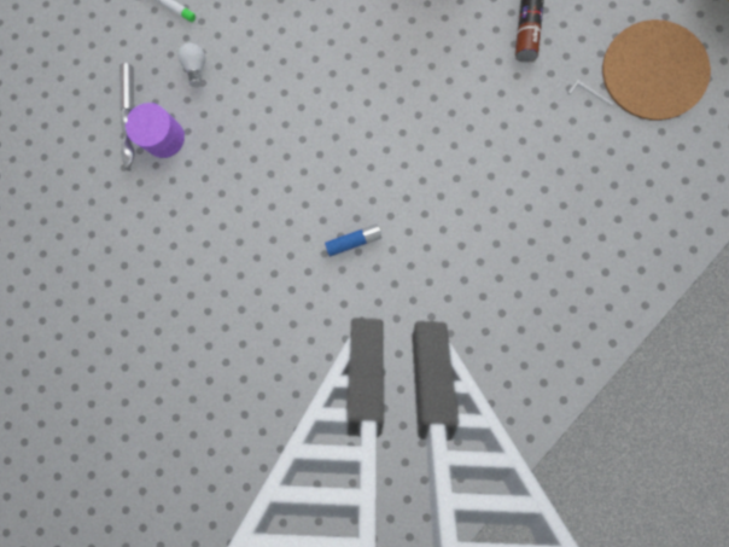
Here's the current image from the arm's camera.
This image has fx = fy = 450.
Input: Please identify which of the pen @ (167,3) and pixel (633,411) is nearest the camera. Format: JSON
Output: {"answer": "pen @ (167,3)"}
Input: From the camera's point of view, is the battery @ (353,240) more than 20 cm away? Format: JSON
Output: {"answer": true}
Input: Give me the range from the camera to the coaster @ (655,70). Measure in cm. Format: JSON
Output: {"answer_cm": 41.2}
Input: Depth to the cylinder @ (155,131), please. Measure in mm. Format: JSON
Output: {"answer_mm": 399}
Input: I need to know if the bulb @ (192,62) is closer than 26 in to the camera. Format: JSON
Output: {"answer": true}
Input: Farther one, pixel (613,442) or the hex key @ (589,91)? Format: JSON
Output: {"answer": "pixel (613,442)"}
